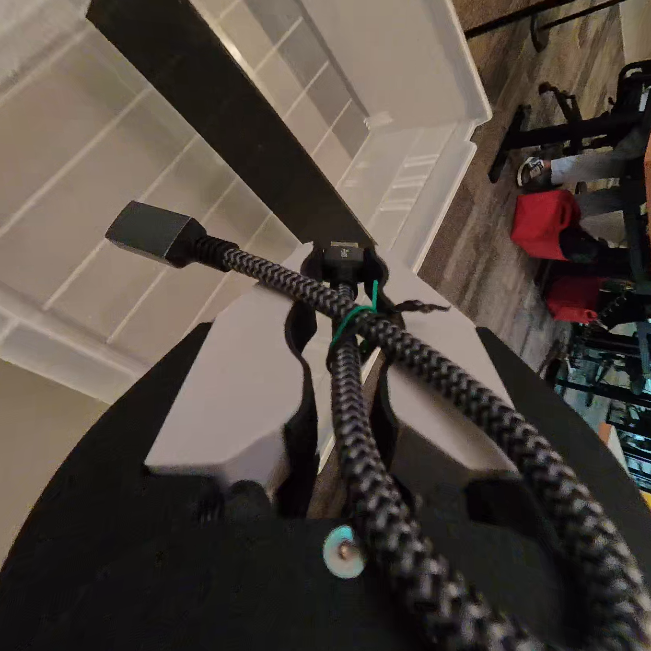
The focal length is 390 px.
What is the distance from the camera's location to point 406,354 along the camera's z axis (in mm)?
83

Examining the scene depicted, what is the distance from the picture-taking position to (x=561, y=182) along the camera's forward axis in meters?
2.210

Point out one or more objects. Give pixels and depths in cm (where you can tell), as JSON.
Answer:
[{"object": "braided cable", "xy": [387, 414]}, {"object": "clear bin", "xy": [233, 51]}, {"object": "spare connector", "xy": [156, 232], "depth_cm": 11.7}]

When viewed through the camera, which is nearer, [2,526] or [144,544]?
[144,544]

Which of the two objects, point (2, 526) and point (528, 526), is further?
point (2, 526)

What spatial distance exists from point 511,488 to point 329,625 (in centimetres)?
3.4

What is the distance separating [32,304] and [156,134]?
0.111m

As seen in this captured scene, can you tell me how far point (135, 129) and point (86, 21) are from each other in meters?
0.053

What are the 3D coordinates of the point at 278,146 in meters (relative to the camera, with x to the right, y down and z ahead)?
(-0.025, -0.099, 0.201)

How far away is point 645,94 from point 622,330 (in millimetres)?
2160

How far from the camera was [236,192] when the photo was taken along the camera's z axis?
0.837 feet

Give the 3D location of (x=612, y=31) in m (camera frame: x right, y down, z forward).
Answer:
(2.661, -2.735, 3.142)

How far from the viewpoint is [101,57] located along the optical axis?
19.3cm

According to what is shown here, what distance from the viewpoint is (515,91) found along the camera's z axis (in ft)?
6.725

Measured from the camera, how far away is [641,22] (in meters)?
3.744

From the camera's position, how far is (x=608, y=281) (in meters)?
2.685

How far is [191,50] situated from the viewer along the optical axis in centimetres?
16.8
